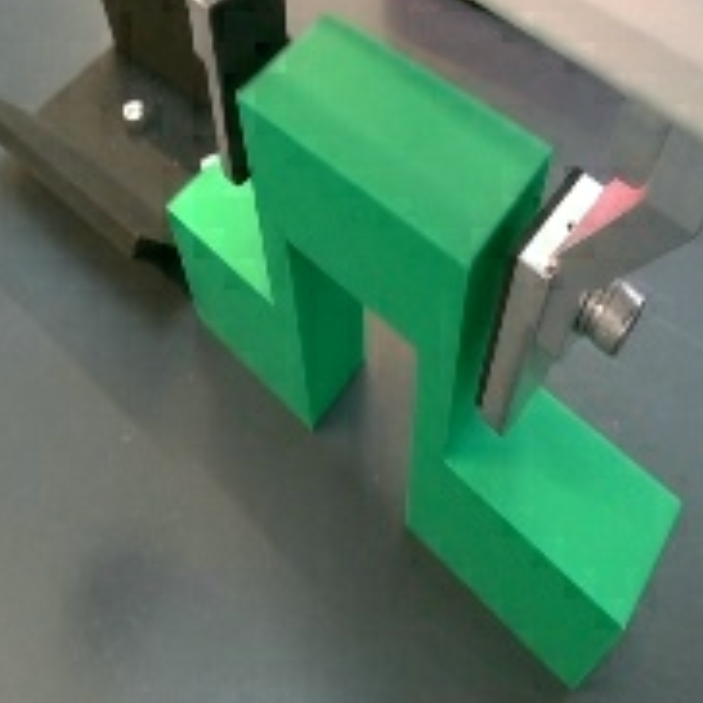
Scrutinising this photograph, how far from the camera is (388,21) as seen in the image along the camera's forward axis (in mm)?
314

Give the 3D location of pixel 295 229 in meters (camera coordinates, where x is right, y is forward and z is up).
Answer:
(-0.014, 0.146, 0.022)

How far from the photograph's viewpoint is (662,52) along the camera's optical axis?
0.219 feet

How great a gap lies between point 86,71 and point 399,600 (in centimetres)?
24.5

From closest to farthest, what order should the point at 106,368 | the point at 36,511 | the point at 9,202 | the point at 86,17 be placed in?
the point at 36,511 → the point at 106,368 → the point at 9,202 → the point at 86,17

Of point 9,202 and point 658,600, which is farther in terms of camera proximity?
point 9,202

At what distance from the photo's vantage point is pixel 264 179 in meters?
0.144

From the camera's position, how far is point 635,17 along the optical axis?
0.067m

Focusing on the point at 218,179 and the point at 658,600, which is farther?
the point at 218,179

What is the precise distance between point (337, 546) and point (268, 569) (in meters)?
0.023

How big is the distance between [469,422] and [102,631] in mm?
121

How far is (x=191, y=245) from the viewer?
200 mm

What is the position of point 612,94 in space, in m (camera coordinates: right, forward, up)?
(0.119, 0.281, 0.088)

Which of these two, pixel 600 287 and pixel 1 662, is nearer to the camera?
pixel 600 287

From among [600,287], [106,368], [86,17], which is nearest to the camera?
[600,287]

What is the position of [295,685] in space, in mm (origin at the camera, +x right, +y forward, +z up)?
(-16, 172, -73)

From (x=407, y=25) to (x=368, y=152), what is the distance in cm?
21.4

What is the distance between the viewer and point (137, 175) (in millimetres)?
263

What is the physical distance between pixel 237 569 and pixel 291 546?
18 mm

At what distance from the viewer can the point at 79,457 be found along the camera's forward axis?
20.8 cm

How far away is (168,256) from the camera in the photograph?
8.63 inches

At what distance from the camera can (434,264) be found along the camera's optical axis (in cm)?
11.5

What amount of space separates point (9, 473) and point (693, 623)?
225 millimetres
